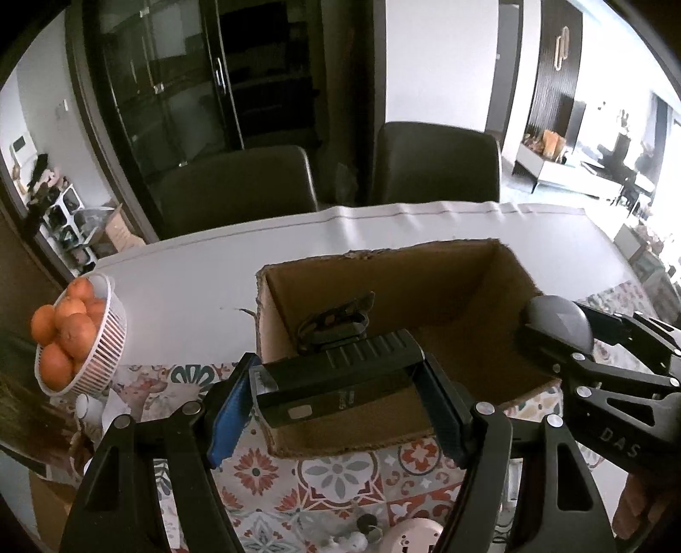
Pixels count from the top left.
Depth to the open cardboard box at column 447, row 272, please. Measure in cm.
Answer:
23.0
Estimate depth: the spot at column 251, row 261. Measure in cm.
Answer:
42.3
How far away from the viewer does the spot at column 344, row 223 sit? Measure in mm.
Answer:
466
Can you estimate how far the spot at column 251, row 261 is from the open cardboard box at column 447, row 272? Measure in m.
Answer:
0.315
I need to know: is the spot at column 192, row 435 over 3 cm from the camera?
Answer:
yes
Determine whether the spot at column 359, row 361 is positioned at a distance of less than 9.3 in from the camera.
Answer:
yes
